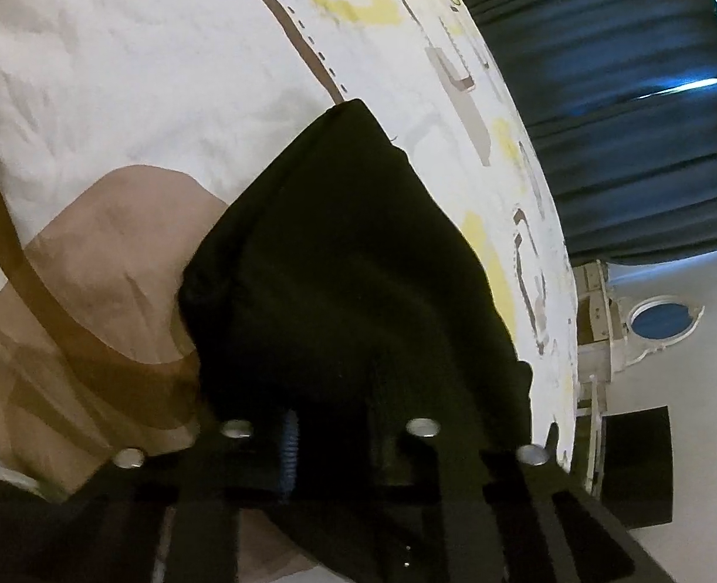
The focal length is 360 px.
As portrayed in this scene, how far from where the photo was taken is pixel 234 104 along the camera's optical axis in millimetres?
129

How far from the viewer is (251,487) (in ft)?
0.20

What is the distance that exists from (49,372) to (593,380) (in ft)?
9.39

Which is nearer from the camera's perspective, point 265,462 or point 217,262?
point 265,462

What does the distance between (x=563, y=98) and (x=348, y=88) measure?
3.11 meters

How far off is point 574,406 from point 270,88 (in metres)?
1.45

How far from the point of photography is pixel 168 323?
0.318 ft

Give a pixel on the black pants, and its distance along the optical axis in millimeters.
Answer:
(344, 287), 137 millimeters

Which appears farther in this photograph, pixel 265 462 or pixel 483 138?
pixel 483 138

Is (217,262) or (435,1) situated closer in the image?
(217,262)

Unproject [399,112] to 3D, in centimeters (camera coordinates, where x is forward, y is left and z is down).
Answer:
(27.2, -3.7, -14.8)

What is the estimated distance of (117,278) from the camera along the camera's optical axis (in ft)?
0.28

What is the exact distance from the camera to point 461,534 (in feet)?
0.17

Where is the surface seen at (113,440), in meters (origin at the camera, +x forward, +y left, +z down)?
(0.092, 0.080, 0.052)

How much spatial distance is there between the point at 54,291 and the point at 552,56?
328.2 centimetres

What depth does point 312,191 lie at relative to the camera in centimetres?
14.2

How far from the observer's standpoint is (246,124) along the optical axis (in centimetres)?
13.4

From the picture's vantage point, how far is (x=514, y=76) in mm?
2394
